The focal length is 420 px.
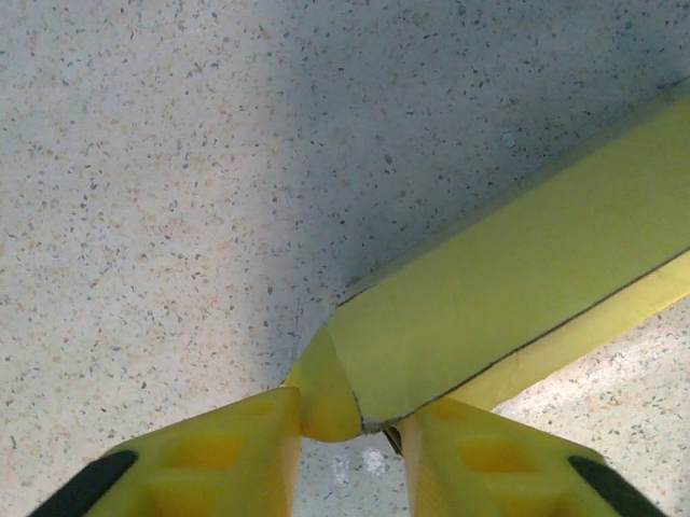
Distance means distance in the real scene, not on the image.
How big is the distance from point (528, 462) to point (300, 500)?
212 millimetres

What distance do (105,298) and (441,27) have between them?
235mm

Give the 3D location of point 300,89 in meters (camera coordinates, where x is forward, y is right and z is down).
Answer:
(0.223, -0.024, -0.089)

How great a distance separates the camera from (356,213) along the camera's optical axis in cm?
22.6

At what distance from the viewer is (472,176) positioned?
0.222m

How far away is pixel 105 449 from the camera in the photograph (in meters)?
0.240

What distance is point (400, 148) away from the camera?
0.731 feet

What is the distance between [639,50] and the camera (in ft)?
0.704

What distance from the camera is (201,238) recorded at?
230mm

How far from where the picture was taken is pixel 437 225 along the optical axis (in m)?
0.225

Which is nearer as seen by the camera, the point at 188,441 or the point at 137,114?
the point at 188,441

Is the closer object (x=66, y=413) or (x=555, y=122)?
(x=555, y=122)

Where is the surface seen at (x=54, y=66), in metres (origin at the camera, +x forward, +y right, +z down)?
(0.227, -0.159, -0.105)

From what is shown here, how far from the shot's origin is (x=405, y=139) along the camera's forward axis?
0.729 ft

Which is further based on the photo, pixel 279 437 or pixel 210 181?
pixel 210 181

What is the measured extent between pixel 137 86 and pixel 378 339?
0.210m

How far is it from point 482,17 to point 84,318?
272 mm

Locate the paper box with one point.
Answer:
(508, 290)
